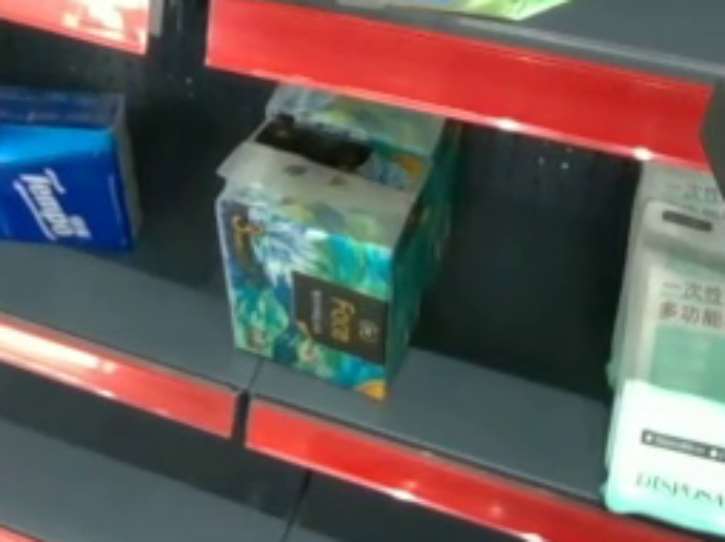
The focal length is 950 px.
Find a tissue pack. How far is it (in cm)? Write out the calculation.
Position in the image: (58, 178)
Opposite edges: (55, 242), (67, 91)
Size in pixels = √((67 − 55)² + (242 − 91)²) = 151 px
Physical size ≈ 13.4 cm
Depth = focal length × physical size ÷ size in pixels = 950 × 13.4 ÷ 151 = 84.3 cm
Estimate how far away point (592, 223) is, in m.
0.871
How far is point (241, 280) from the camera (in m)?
0.697
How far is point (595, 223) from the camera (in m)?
0.871
